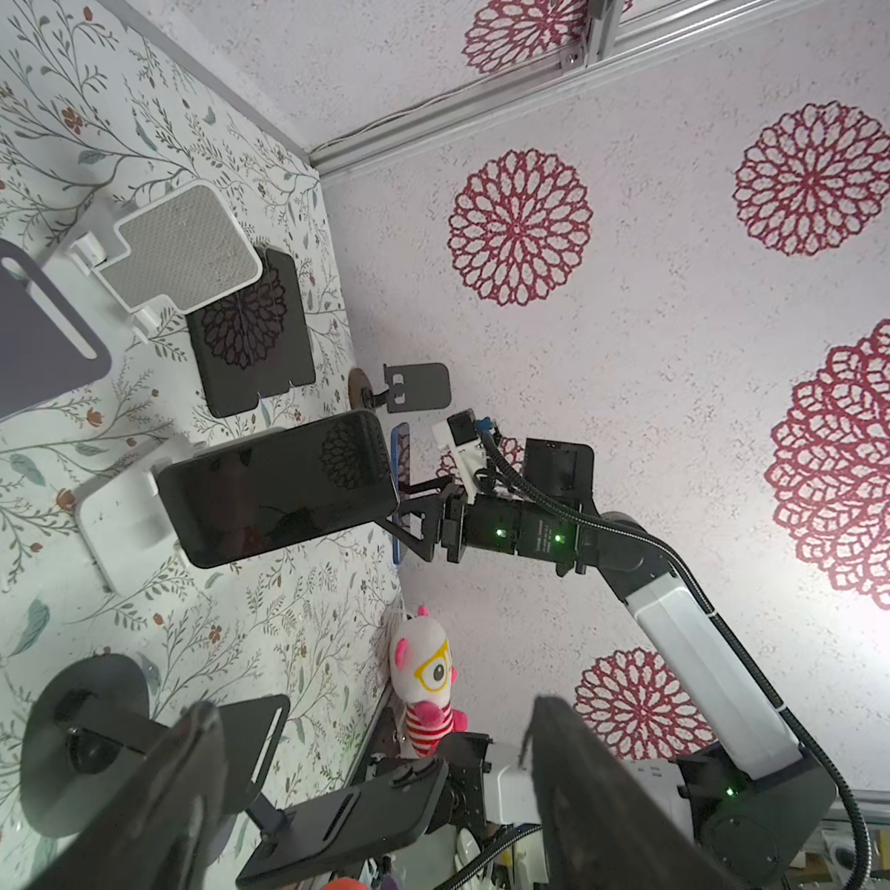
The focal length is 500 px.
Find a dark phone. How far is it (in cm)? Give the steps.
Position in the image: (284, 486)
Endpoints: (170, 519), (388, 457)
Span in pixels = sqrt((388 - 170)**2 + (519 - 457)**2) = 227 px
Real span ~ 14.5 cm
Distance from the camera = focal length * real span / span in pixels = 500 * 14.5 / 227 = 31.9 cm
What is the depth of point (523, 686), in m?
0.86
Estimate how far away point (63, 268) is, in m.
0.30
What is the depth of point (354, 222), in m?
0.82
